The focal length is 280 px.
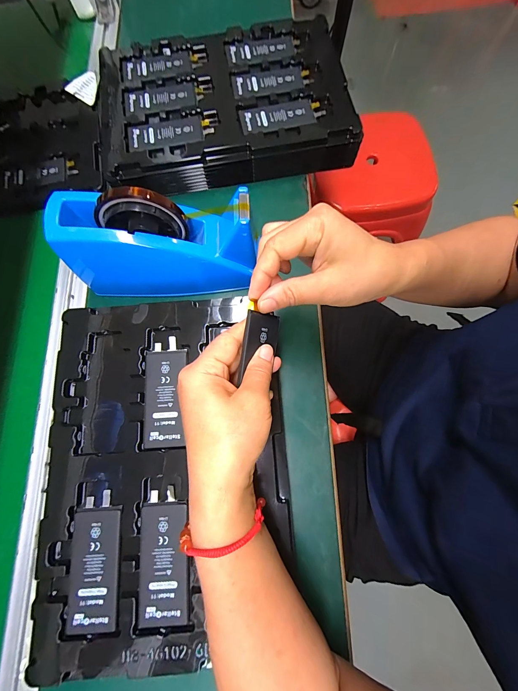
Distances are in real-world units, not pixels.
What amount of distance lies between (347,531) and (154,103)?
657 millimetres

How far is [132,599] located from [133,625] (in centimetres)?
1.8

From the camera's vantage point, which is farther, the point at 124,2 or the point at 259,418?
the point at 124,2

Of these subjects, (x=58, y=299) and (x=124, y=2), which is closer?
(x=58, y=299)

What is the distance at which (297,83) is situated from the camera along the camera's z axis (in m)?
0.404

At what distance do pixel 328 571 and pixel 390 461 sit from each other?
0.448 feet

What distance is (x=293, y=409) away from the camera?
32.5cm

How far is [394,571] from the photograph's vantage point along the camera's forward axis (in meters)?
0.385

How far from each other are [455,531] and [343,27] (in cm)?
114.7

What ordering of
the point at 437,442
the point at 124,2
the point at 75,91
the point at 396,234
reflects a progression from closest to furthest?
1. the point at 437,442
2. the point at 75,91
3. the point at 124,2
4. the point at 396,234

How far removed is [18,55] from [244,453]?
0.876 meters

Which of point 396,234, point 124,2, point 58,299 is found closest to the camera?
point 58,299

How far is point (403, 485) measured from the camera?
29.8 cm

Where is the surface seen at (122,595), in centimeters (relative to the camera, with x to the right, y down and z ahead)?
(-12.0, 22.1, 23.6)

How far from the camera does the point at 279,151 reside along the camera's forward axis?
1.227ft

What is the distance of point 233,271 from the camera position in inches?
13.02

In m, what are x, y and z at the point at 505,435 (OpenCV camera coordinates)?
(0.179, 0.067, 0.205)

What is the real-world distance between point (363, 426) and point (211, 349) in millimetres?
301

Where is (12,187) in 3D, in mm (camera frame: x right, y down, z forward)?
(-351, -222, 407)

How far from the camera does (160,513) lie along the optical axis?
254 millimetres

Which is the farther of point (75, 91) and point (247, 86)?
point (75, 91)

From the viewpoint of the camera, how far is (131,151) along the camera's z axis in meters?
0.375

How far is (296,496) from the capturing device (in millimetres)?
298
